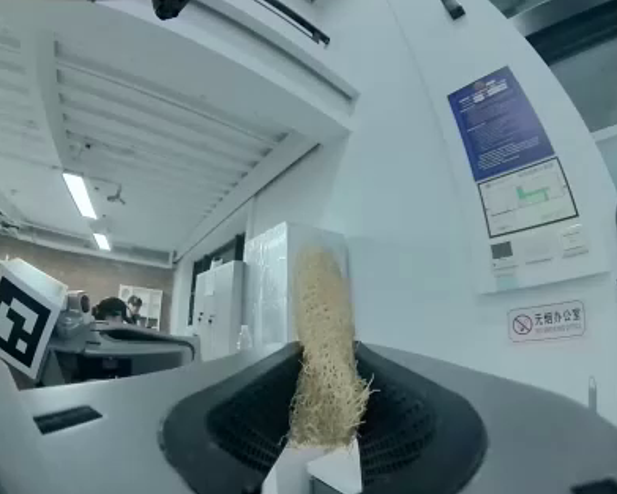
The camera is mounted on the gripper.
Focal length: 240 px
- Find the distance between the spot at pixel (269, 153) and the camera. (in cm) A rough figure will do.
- About 176cm.
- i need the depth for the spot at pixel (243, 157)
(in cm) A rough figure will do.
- About 183cm.
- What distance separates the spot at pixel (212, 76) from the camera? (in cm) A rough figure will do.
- About 93cm.
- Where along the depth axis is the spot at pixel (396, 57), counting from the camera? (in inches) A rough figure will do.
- About 42in.
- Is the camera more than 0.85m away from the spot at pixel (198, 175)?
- Yes.
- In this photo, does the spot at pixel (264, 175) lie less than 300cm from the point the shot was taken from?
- Yes.
